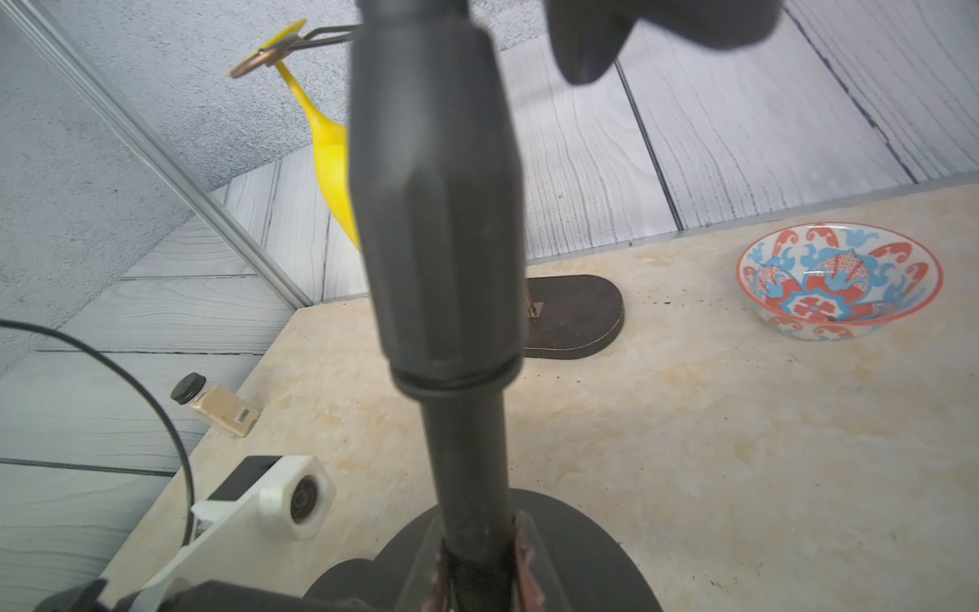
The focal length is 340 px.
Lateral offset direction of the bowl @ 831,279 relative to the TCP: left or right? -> Right, no doubt.
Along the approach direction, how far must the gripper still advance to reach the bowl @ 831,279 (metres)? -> 0.236 metres from the fingertips.
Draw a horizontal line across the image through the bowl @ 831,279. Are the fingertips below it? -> Yes.
